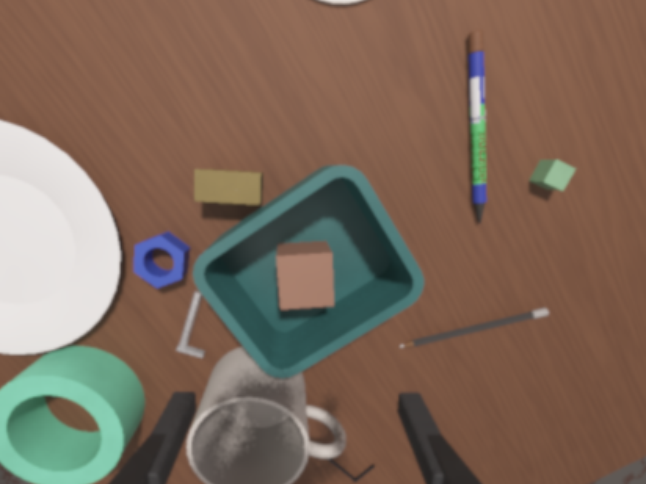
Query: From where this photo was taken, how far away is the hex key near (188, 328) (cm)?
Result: 31.3 cm
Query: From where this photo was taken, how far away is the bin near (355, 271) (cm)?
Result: 32.1 cm
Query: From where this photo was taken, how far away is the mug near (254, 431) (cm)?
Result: 33.8 cm
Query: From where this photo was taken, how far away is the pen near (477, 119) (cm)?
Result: 29.8 cm
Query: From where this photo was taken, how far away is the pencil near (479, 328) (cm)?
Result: 33.9 cm
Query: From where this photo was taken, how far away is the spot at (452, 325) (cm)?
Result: 34.4 cm
